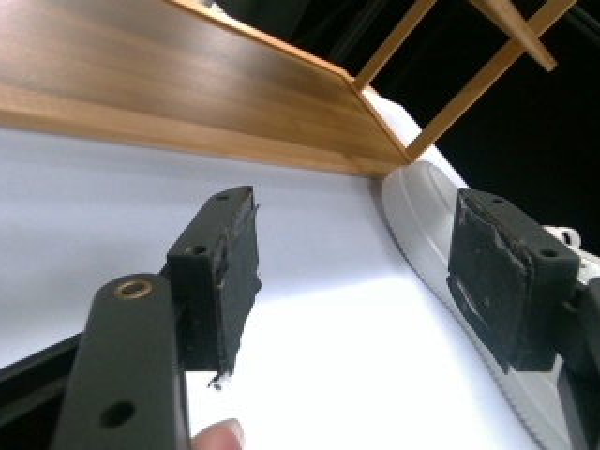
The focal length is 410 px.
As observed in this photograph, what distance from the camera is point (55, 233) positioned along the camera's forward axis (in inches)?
7.18

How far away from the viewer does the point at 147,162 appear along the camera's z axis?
0.244 m

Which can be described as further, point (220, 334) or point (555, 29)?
point (555, 29)

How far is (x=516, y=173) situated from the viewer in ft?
3.802

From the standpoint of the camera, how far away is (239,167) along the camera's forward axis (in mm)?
295

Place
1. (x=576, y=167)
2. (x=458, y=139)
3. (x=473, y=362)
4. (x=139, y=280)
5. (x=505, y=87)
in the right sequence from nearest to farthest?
(x=139, y=280) → (x=473, y=362) → (x=576, y=167) → (x=505, y=87) → (x=458, y=139)

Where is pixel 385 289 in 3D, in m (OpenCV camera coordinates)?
(0.064, 0.049, 0.302)

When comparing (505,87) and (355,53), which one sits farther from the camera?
(355,53)

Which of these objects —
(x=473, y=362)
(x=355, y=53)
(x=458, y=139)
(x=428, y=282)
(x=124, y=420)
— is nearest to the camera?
(x=124, y=420)

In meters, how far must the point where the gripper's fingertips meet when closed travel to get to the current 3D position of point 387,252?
0.238

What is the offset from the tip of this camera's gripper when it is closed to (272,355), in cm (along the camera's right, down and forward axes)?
(-3.2, 6.3, 9.5)

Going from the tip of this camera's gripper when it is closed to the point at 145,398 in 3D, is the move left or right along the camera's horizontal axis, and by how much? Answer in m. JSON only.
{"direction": "left", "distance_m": 0.038}

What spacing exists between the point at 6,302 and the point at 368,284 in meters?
0.210

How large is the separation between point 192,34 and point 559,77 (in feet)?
3.644

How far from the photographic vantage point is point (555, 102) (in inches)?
42.69

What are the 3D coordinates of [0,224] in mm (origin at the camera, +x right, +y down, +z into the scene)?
(-119, 0, 171)

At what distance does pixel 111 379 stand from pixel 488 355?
325 mm

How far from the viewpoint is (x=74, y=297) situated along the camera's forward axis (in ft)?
0.556

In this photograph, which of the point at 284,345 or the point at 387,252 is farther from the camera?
the point at 387,252

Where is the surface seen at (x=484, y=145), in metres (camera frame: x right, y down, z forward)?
(0.574, -0.247, 1.221)

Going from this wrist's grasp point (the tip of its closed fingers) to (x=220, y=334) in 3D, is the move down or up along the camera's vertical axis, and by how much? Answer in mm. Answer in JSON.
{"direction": "down", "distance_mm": 20}

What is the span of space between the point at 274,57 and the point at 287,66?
0.018 metres

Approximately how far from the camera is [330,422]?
200 mm

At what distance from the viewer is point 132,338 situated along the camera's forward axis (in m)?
0.064

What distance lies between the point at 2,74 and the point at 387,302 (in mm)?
264

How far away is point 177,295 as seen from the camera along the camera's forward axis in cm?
8.0

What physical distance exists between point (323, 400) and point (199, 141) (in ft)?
0.579
